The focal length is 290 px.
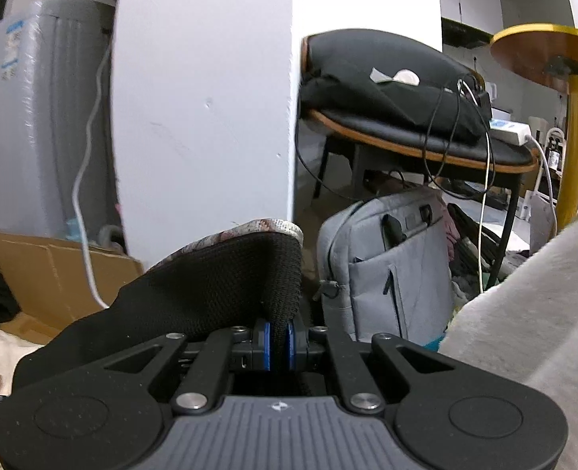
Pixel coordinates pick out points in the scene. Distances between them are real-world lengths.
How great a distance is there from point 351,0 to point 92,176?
2.958 ft

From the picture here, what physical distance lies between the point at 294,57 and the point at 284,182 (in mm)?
150

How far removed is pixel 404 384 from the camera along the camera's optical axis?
0.198ft

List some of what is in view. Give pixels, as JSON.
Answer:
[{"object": "pale patterned band", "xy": [252, 229]}]

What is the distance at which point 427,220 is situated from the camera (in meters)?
0.51

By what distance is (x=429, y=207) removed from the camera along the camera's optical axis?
1.758ft

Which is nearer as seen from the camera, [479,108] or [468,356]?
[468,356]

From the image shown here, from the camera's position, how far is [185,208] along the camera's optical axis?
35.3 centimetres

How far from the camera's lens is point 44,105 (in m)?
0.43

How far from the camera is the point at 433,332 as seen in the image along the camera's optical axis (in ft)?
1.56

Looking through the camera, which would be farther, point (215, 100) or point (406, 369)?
point (215, 100)

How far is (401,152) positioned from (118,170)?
392 millimetres

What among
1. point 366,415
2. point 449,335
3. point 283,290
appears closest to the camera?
point 366,415

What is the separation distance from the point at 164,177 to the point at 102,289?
221 mm

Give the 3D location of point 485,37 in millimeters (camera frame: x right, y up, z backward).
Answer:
(1704, 1712, -1693)

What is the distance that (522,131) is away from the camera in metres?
0.40

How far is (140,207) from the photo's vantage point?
0.36m

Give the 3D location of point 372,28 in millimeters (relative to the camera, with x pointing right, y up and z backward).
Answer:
(257, 628, -712)
